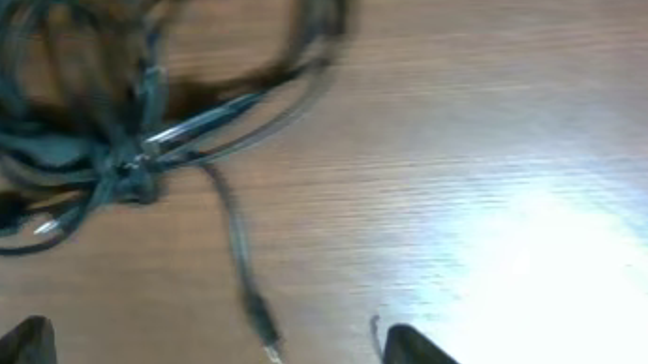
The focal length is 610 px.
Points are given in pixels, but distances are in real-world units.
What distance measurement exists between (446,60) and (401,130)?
0.031m

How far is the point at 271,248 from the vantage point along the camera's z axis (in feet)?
0.827

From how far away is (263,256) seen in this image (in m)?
0.253

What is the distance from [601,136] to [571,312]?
0.076m

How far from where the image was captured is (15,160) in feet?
0.738

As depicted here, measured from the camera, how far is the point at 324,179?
9.69 inches

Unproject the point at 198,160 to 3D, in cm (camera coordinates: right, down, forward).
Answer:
(-4.9, -0.8, 23.5)

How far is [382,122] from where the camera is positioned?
0.242 metres

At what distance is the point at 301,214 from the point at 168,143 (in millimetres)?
61

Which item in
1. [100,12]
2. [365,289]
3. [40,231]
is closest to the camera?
[100,12]

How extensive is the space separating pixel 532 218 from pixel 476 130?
44mm

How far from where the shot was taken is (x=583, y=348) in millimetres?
284

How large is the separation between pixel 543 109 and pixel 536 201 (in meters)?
0.037

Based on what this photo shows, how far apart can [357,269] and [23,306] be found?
14.1 cm

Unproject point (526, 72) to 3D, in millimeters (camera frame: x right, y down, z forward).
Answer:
(76, -42, 244)

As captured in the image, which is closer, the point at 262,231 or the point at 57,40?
the point at 57,40

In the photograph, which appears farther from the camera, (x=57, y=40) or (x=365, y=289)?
(x=365, y=289)

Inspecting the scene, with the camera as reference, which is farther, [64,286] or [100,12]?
[64,286]

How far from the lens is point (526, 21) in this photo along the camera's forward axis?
0.781ft

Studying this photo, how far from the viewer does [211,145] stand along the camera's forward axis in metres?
0.236

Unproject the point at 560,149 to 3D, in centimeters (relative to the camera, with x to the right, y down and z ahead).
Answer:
(9.1, -1.4, 25.5)

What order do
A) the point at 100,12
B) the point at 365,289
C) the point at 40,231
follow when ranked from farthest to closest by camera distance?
the point at 365,289 > the point at 40,231 > the point at 100,12

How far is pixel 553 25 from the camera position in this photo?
0.240 m
